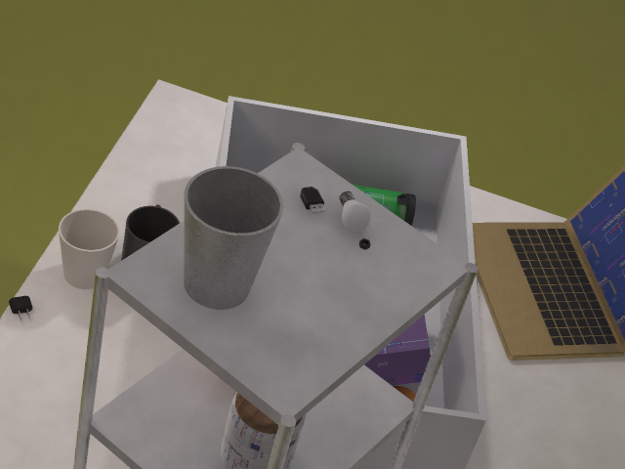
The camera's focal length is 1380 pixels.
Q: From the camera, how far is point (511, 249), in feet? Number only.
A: 8
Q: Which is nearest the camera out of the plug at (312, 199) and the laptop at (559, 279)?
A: plug
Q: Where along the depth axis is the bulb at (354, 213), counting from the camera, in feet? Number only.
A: 4
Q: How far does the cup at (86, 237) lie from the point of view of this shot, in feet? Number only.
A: 7
